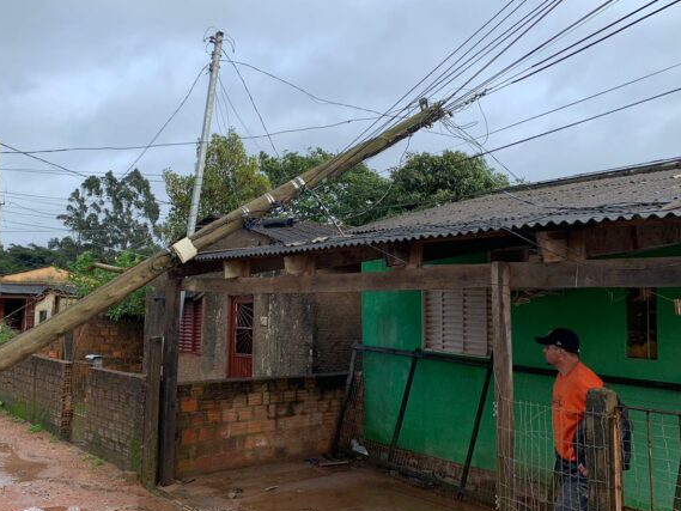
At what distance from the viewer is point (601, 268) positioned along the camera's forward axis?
4.21 meters

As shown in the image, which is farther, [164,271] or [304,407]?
[304,407]

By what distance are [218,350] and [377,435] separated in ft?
18.7

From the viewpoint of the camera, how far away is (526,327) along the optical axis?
23.8 ft

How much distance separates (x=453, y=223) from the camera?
5.38 meters

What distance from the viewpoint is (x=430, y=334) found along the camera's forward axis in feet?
28.0

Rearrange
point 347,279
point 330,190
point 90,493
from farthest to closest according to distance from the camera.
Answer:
point 330,190 > point 90,493 > point 347,279

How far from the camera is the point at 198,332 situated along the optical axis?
1479 centimetres

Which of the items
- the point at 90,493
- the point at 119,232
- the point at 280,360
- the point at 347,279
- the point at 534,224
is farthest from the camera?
the point at 119,232

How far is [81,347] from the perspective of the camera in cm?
1540

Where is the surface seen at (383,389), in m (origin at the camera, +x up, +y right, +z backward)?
(-1.92, 0.61, -9.07)

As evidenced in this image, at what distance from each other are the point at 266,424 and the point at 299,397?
2.08 ft

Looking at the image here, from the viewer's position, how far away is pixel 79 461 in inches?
344

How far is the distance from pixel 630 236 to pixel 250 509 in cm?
480

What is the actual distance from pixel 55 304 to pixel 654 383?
57.2 ft

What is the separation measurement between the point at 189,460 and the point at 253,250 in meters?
3.12

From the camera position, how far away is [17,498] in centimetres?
699

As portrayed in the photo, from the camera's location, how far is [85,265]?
45.8ft

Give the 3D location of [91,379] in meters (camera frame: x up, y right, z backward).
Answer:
(-1.86, -3.72, -9.16)

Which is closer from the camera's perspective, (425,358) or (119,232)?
(425,358)

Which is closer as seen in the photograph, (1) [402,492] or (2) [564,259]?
(2) [564,259]

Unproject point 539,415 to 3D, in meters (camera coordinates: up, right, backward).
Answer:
(-1.74, 2.15, -7.00)

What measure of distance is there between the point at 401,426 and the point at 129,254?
998 centimetres
